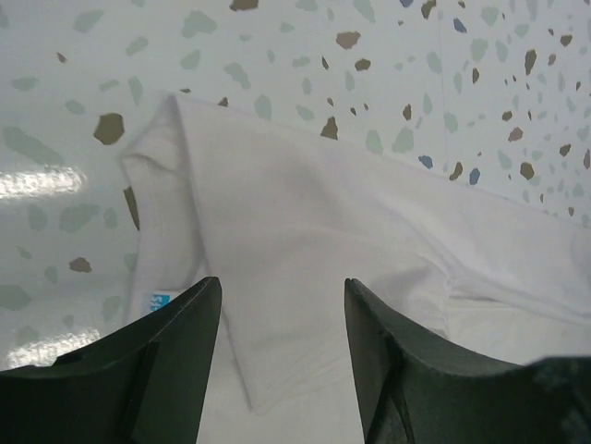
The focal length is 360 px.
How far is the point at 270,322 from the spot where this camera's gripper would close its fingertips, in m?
0.11

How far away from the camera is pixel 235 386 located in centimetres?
24.4

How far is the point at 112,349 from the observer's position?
0.08 m

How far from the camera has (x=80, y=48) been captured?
194mm

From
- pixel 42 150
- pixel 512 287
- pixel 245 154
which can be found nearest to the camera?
pixel 42 150

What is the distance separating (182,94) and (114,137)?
0.154 feet

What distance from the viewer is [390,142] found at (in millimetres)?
279

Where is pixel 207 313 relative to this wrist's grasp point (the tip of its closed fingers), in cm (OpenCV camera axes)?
(-2.4, 0.6, -2.4)

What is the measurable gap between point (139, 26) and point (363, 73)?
152 millimetres

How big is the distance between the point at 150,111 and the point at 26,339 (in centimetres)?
14.4

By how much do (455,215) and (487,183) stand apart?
0.05 metres

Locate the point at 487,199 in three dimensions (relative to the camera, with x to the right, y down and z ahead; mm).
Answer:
(169, -23, 326)

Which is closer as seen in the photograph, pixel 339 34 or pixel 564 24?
pixel 339 34

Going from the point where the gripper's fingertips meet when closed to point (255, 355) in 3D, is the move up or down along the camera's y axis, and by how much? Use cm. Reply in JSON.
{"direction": "down", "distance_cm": 6.6}

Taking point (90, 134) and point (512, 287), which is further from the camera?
point (512, 287)

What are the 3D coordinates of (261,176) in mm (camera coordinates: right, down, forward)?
(-26, -32, 240)

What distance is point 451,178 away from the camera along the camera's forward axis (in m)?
0.31

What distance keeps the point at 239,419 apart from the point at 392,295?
0.15 metres

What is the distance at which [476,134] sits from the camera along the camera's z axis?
0.32 meters

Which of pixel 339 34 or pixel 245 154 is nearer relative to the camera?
pixel 245 154

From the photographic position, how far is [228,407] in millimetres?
243

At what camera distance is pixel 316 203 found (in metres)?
0.26

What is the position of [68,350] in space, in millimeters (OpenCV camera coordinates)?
(-133, 71, 203)

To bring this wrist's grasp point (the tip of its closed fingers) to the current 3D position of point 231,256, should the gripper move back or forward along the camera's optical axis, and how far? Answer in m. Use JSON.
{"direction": "forward", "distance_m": 0.088}

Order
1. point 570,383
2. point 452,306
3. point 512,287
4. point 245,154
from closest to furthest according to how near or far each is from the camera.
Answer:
1. point 570,383
2. point 245,154
3. point 452,306
4. point 512,287

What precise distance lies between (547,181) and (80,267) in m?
0.41

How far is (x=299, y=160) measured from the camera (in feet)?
0.82
